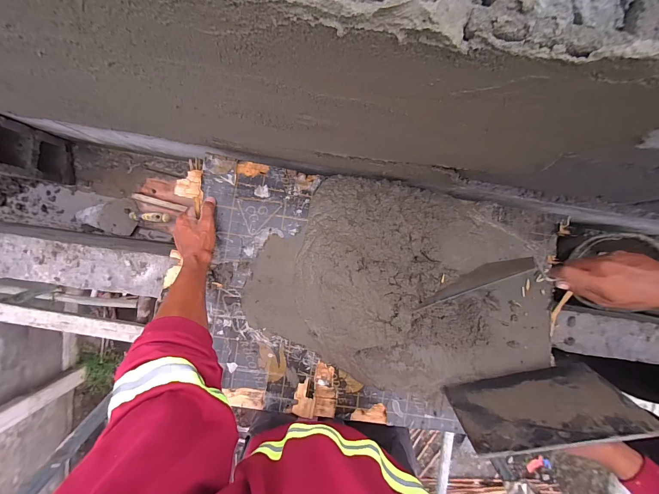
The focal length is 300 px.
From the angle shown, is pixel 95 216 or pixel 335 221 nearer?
pixel 335 221

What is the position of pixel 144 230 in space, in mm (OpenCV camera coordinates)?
(-550, -49, 901)

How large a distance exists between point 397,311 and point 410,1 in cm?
47.4

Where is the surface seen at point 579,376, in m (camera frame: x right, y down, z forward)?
(0.485, 0.250, 0.586)

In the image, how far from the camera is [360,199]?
24.51 inches

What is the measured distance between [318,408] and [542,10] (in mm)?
678

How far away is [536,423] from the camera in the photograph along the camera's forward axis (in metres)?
0.51

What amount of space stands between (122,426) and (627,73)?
1.703 feet

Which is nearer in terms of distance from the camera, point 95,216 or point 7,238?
point 7,238

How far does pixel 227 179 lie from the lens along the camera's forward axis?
0.62 metres

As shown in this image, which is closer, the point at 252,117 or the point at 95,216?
the point at 252,117

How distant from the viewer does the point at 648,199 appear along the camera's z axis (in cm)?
58.8

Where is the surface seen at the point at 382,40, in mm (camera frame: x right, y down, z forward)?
(43, -169, 247)

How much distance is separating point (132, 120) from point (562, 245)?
3.902 ft

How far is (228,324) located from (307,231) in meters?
0.25

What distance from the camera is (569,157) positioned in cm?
43.1

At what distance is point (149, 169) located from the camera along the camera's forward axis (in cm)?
89.4

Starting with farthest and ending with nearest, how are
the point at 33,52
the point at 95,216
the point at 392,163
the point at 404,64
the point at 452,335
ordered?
the point at 95,216
the point at 452,335
the point at 392,163
the point at 33,52
the point at 404,64

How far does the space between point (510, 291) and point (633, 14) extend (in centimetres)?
51.1

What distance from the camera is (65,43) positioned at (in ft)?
1.07

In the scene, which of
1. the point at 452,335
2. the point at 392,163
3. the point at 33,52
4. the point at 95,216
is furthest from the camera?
the point at 95,216

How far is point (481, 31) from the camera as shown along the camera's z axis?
0.24 meters

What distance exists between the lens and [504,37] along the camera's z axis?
23.7 cm
